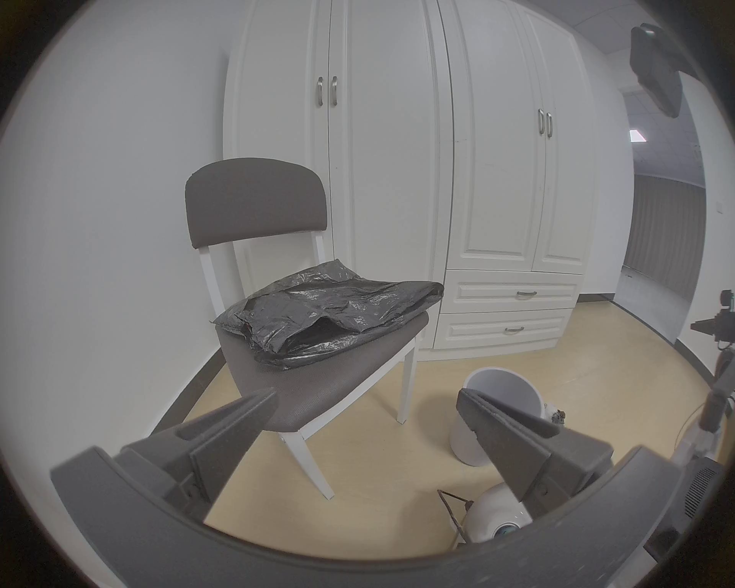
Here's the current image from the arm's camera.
Prompt: What's the depth of the spot at pixel (335,125) in this frame?
(1) 50 centimetres (2) 26 centimetres
Response: 1

Prompt: Tell me if the spot at pixel (264,162) is farther away than the spot at pixel (191,323).
(1) No (2) Yes
Response: 1

Prompt: What depth does the camera see the spot at pixel (268,161) at?
(1) 42 centimetres (2) 263 centimetres (3) 143 centimetres (4) 78 centimetres
Response: 1

